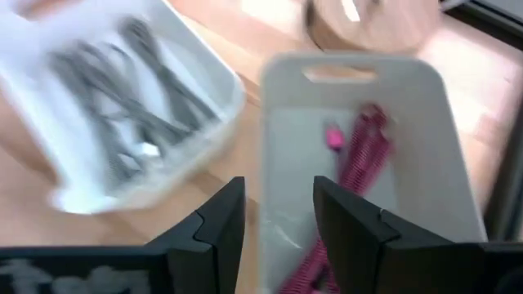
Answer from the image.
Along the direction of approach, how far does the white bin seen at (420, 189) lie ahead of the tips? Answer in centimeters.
Looks like 9cm.

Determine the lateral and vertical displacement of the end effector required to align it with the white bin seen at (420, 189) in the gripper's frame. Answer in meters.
Move 0.12m right and 0.05m down.

